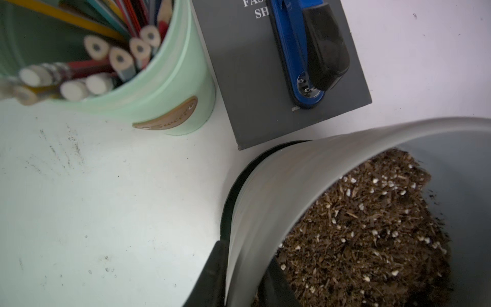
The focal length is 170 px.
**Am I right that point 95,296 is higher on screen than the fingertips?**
No.

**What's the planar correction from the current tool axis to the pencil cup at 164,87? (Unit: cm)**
It's 5 cm left and 7 cm up.

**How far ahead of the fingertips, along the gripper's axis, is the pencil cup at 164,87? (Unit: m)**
Looks like 0.04 m.

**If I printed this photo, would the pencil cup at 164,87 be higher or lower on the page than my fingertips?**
In the photo, the pencil cup at 164,87 appears higher than the fingertips.

